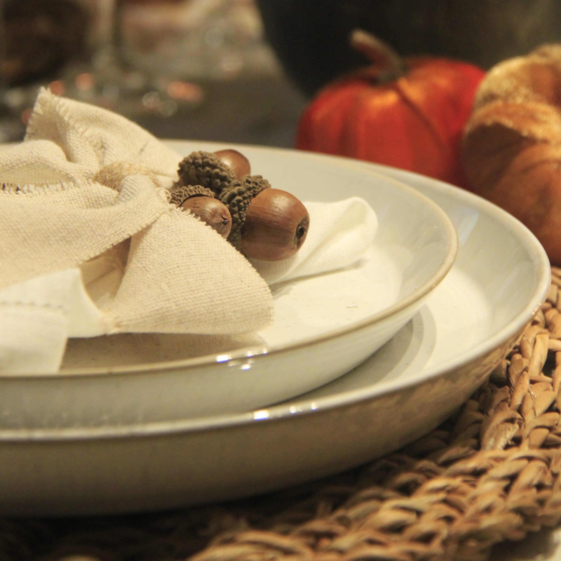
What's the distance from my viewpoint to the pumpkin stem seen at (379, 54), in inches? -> about 20.0 inches
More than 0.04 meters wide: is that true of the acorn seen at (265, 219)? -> no
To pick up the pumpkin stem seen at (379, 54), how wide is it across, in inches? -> about 0.4 inches
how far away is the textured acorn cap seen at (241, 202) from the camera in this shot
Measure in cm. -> about 30.2 centimeters
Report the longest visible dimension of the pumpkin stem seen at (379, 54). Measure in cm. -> about 3.2 centimeters
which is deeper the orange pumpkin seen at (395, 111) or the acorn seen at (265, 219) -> the orange pumpkin
